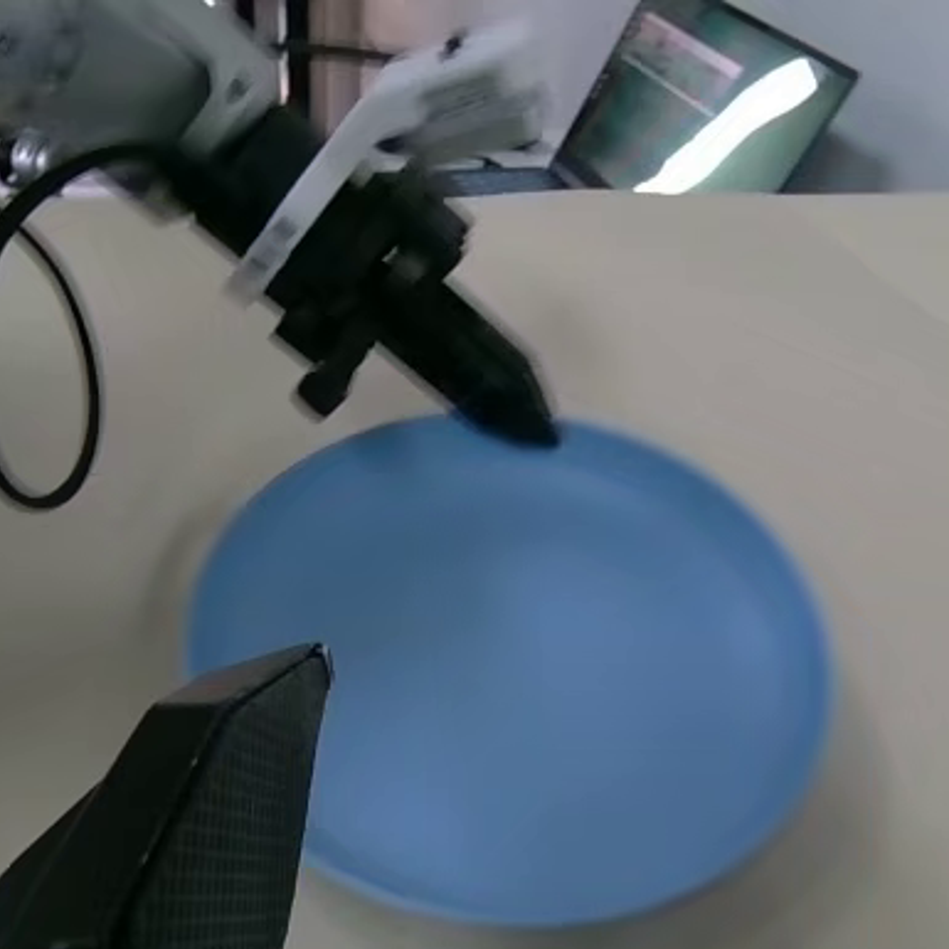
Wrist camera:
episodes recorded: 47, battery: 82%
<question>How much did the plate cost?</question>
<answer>Can't tell from the photo.</answer>
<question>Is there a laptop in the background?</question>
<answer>Yes, an open laptop is visible at the back.</answer>
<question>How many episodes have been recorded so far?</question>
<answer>47 episodes have been recorded.</answer>
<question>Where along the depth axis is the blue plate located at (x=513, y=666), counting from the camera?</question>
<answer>~0.305m</answer>
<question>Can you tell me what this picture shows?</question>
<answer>A robot arm with a black gripper reaches over the rim of a round blue plate on a pale tabletop, with another black gripper finger in the foreground and an open laptop behind.</answer>
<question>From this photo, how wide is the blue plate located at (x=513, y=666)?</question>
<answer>~0.191m</answer>
